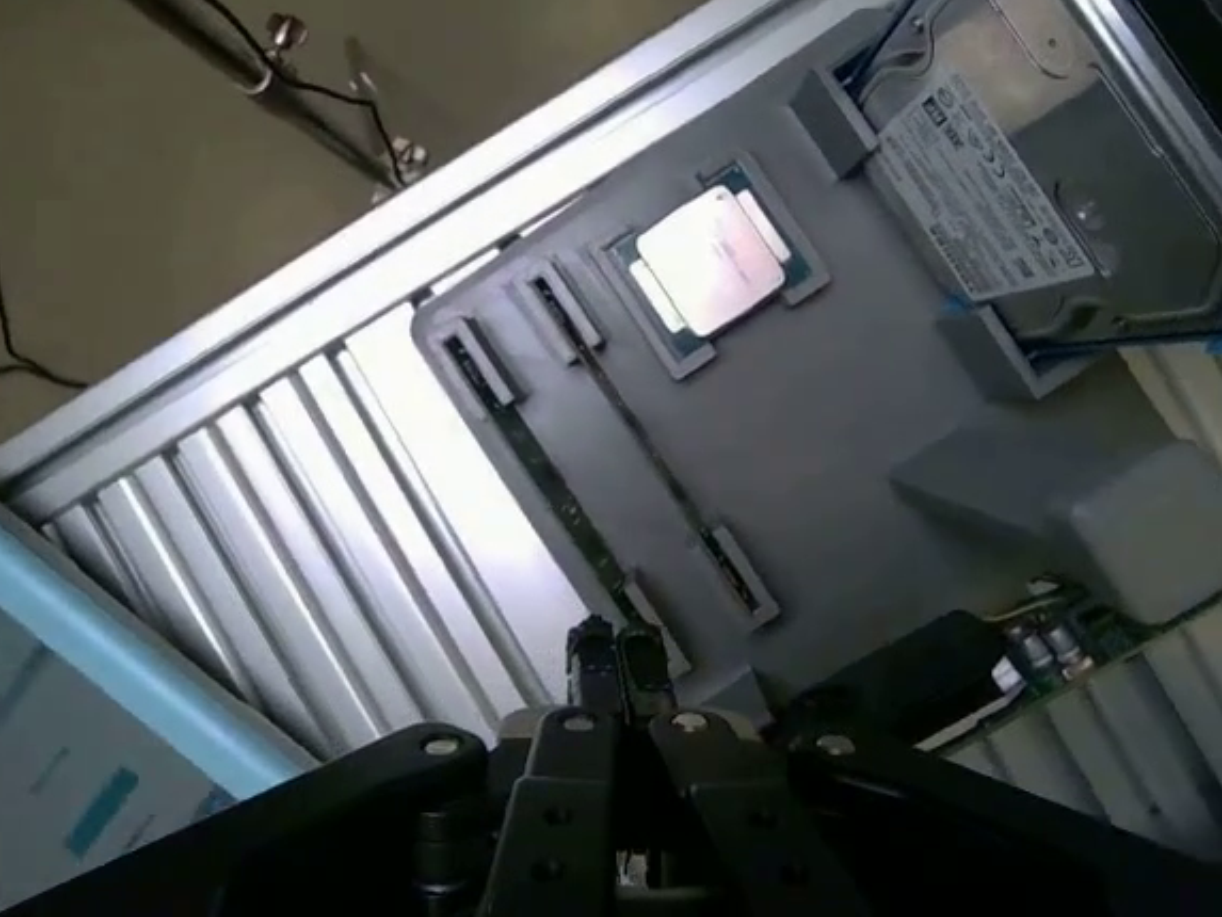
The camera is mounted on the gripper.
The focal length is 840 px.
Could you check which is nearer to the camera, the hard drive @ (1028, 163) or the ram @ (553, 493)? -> That's the hard drive.
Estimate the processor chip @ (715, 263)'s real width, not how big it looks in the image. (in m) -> About 0.037 meters, judging by the image.
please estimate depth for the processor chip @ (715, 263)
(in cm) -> About 28.7 centimeters.
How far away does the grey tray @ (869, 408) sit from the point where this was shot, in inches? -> Somewhere near 11.6 inches.
